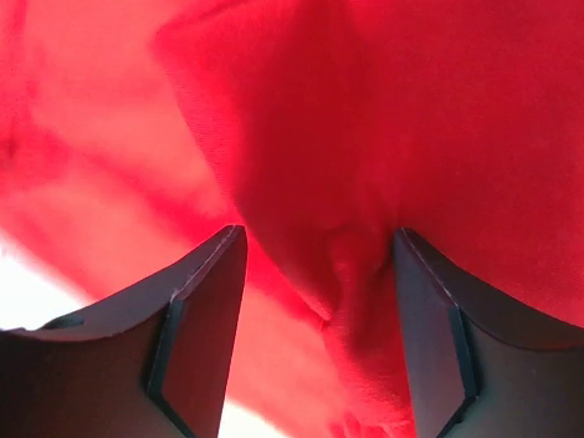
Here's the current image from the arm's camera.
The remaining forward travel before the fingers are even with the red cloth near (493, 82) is 15 mm.
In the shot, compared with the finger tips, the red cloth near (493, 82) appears higher.
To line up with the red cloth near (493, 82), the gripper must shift right.
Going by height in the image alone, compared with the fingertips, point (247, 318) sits lower.
